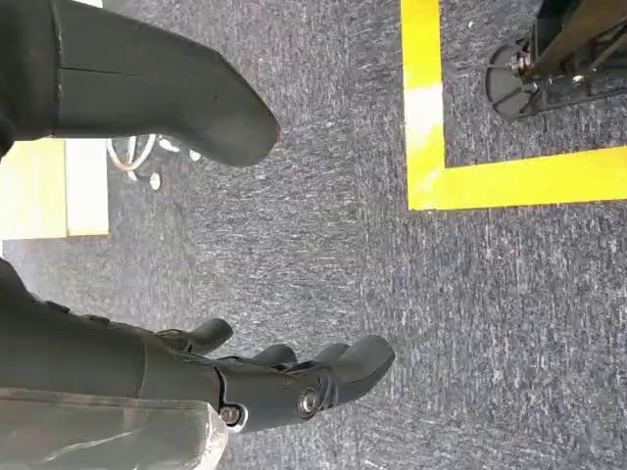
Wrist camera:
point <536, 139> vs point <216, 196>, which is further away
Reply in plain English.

Of point <536, 139> and point <216, 196>, the more distant from the viewpoint is point <216, 196>.

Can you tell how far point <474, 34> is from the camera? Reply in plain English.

The distance from the camera to point <474, 34> is 601 mm.

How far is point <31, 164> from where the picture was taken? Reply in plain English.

The camera depth at point <31, 164> is 1159 mm.

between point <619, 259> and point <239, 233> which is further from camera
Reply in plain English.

Looking at point <619, 259> and point <239, 233>, the one further back is point <239, 233>.

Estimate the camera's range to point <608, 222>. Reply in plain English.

From the viewpoint of this photo, point <608, 222> is 525 mm away.

